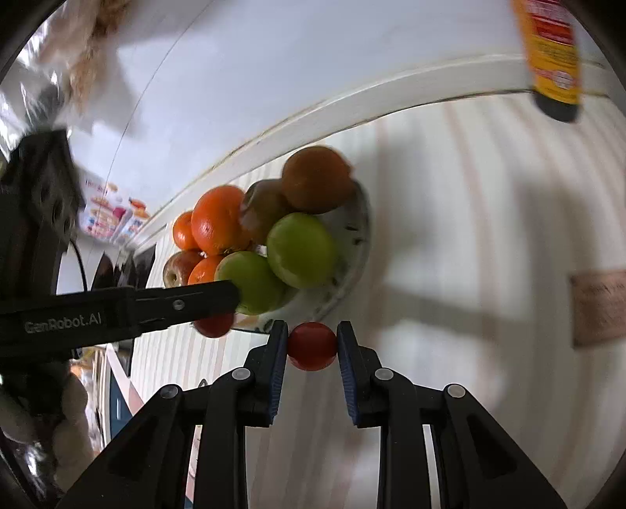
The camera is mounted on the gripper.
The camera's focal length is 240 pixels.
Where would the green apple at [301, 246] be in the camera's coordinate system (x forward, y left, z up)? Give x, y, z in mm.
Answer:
162, 7, 13
